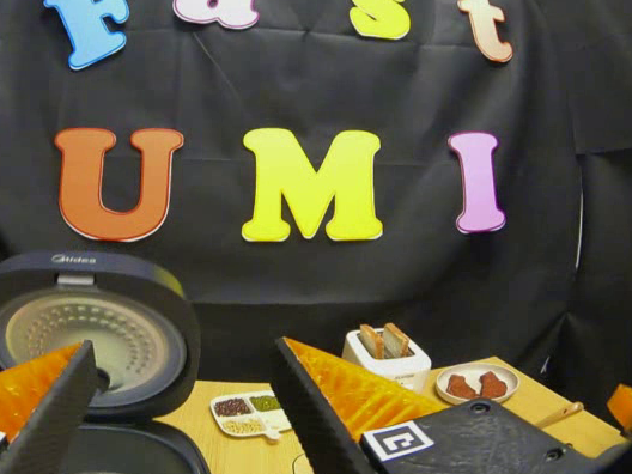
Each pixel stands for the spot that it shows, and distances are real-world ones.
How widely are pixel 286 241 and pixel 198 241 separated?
19.5cm

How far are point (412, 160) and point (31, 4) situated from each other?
1.113 meters

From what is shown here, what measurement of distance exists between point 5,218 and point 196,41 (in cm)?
67.7

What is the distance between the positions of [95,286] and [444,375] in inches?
31.89

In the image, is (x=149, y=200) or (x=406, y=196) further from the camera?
(x=406, y=196)

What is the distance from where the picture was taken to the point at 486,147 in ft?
2.976

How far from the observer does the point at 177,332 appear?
326 mm

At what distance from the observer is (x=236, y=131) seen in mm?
802

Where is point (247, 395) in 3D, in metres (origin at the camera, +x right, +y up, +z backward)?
(-0.116, -0.377, -0.728)

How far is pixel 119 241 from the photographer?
2.487 feet

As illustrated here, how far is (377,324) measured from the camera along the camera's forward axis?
0.917 meters

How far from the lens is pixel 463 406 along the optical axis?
0.304ft

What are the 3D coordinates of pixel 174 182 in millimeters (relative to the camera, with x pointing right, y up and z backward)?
(-305, 132, -778)

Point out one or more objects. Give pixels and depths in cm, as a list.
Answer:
- rice cooker [107, 462]: 30.0 cm

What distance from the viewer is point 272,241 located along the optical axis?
2.758ft

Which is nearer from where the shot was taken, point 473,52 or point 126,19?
point 126,19

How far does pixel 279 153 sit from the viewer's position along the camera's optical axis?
2.715 feet

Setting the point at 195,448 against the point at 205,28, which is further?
the point at 205,28
